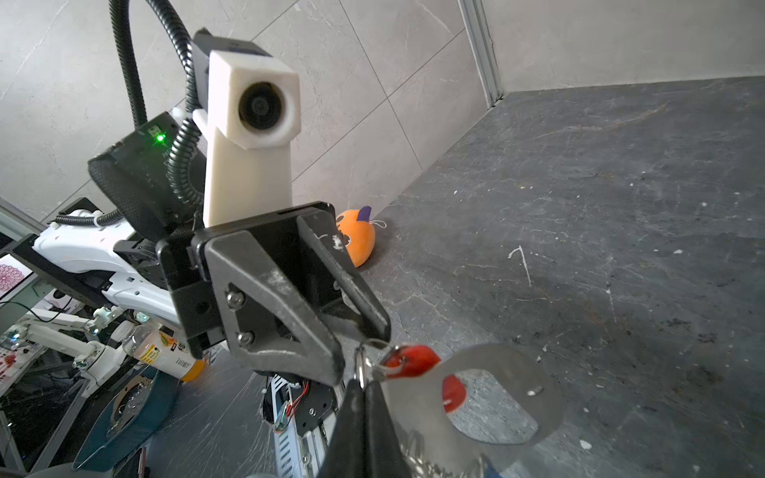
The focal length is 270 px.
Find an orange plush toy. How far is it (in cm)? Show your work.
Location: (354, 226)
Edges: (352, 209), (363, 262)
Size in pixels = sqrt((363 - 352)^2 + (262 - 209)^2) = 54 px
Actual size: about 10.5 cm
Distance from the camera = focal length * actual size / size in pixels = 270 * 10.5 / 54 = 52.5 cm
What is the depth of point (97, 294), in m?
0.373
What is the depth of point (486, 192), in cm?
51.7
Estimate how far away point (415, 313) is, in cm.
42.9
